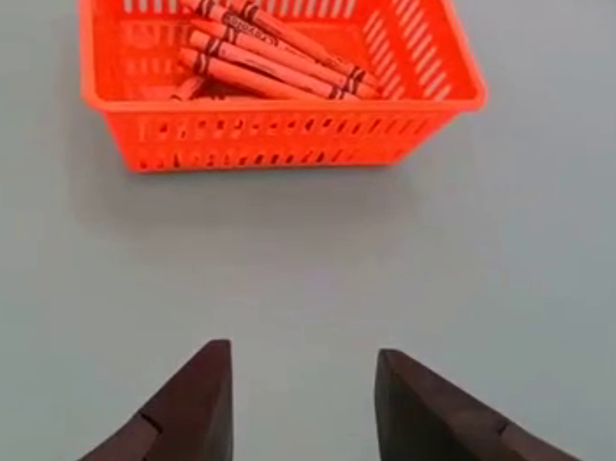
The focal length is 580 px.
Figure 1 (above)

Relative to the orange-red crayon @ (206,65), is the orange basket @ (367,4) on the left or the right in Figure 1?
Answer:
right
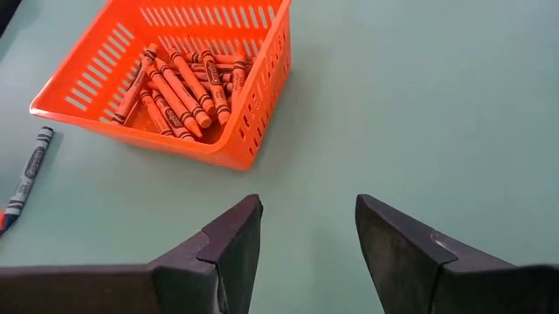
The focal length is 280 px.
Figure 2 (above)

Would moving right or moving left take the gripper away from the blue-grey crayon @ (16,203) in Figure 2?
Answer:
right
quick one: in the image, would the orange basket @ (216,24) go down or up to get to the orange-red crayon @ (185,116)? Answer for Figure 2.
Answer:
down
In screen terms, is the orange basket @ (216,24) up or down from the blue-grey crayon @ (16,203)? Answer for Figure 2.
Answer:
up
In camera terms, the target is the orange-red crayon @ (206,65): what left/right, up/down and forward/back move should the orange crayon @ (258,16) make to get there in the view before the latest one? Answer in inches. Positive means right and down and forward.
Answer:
[-0.9, +1.1, -0.6]
